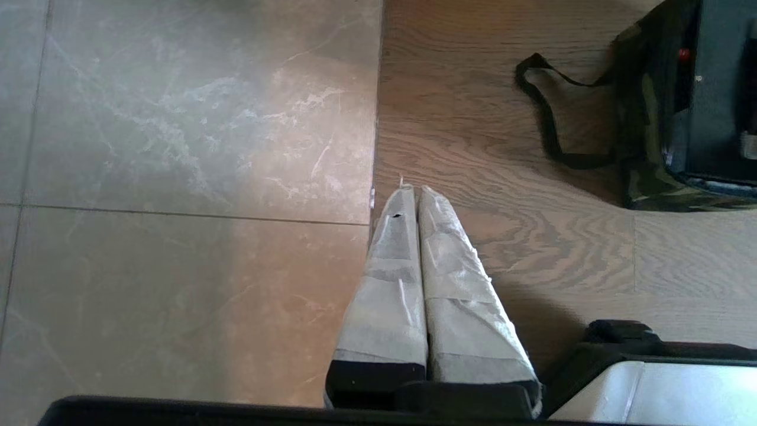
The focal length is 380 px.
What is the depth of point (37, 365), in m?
0.583
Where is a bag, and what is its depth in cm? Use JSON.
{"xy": [687, 173], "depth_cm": 46.1}
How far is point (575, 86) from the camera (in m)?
0.623
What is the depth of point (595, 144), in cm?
61.7
